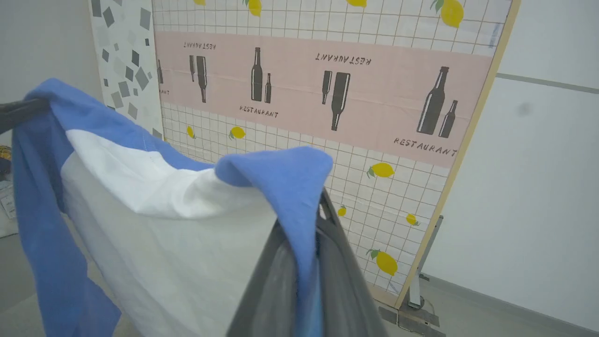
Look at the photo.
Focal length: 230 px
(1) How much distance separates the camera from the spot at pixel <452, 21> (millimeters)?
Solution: 562
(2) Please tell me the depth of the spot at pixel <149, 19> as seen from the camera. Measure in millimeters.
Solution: 879
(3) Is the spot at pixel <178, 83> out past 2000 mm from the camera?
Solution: No.
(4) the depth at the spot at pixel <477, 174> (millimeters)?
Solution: 779
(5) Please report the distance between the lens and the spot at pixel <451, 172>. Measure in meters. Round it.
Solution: 0.67
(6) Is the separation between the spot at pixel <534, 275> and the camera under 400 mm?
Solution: No.
